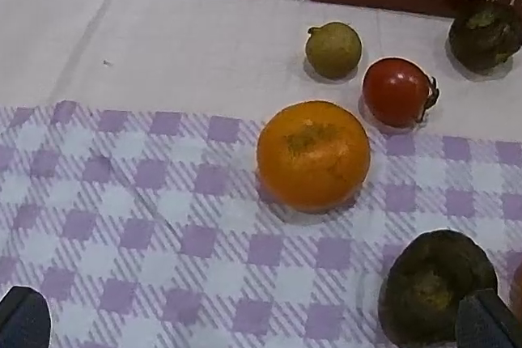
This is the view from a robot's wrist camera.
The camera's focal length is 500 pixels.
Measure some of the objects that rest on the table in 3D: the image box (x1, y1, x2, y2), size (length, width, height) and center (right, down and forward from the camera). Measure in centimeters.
1. red cherry tomato: [363, 57, 439, 128]; [3.2, 2.0, 2.4]; [5.9, -3.2, 20.8] cm

